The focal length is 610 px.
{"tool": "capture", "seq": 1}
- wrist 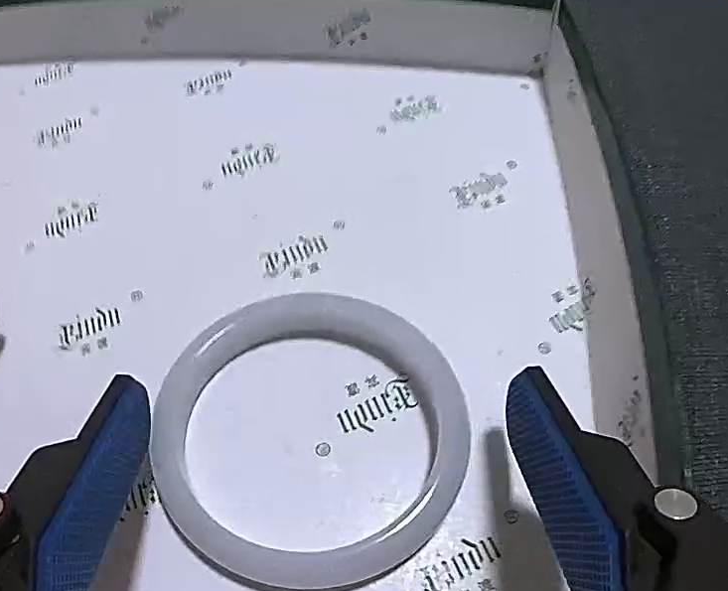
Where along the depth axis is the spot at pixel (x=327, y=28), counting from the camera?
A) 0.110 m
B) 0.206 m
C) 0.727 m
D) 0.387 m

B)

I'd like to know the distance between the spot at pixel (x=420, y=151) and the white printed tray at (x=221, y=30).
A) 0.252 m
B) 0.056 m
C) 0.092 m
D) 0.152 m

C)

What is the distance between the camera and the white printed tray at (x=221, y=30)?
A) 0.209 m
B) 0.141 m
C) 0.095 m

A)

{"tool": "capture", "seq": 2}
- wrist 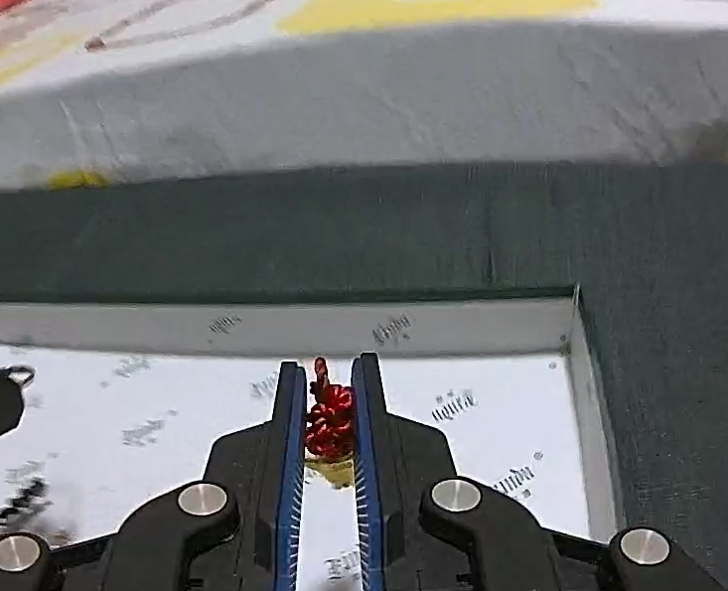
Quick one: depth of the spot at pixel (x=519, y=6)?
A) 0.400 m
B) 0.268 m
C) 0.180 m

A)

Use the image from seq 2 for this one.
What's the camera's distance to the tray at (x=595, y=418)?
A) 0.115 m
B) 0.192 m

B)

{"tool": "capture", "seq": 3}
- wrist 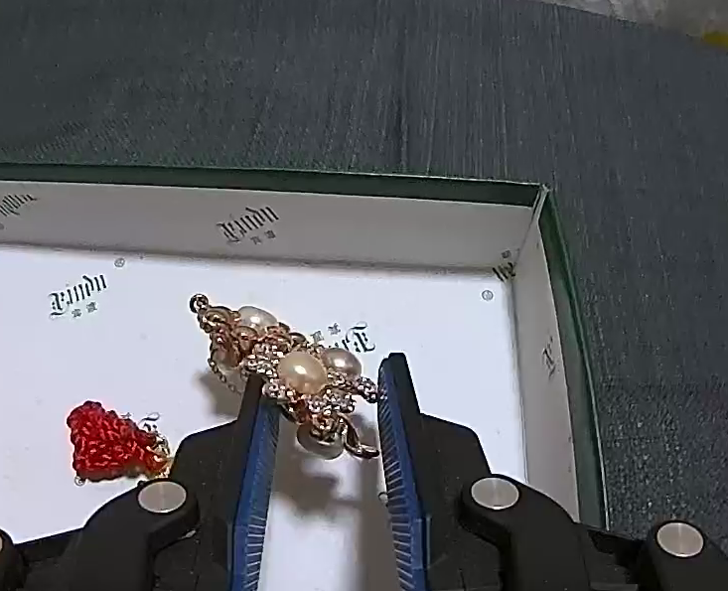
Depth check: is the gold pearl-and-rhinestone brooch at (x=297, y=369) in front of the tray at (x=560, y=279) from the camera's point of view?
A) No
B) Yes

B)

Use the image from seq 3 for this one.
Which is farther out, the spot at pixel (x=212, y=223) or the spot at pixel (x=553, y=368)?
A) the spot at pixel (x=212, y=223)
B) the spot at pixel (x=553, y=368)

A)

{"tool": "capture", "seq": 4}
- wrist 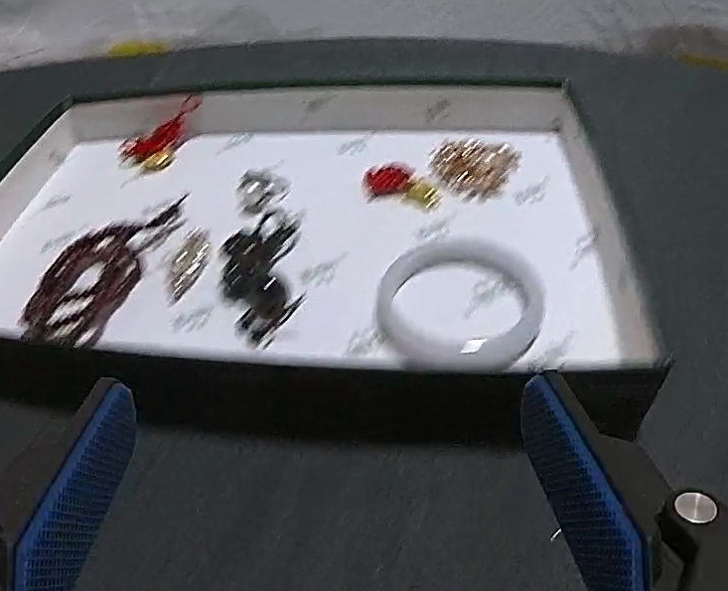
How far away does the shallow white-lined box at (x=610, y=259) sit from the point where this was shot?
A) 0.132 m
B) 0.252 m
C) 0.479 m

B)

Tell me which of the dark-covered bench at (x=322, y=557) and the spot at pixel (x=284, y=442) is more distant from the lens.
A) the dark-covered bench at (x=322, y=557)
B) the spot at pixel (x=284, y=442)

B)

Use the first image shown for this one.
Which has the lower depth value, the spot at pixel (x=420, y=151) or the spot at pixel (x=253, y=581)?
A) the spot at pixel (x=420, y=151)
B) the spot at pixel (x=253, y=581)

B)

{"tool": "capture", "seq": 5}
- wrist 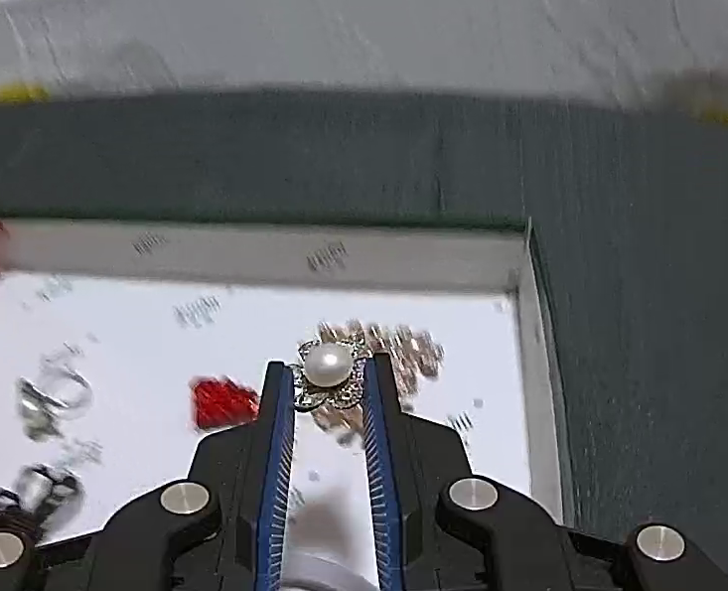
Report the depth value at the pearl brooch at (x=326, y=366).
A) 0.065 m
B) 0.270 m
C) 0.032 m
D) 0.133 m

D)

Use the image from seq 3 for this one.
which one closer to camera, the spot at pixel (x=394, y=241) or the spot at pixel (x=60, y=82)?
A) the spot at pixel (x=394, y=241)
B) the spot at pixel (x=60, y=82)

A)

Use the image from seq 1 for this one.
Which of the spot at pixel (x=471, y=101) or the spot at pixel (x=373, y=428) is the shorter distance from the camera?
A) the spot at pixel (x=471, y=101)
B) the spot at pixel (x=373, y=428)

B)

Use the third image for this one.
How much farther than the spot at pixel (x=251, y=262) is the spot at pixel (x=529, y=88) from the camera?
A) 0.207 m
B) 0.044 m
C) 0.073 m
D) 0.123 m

C)

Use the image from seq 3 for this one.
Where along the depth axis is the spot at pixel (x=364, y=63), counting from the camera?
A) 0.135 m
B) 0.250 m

B)

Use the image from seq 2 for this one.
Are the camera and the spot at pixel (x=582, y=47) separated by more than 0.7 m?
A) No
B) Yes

A)

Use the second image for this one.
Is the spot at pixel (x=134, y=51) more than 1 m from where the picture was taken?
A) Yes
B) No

B)

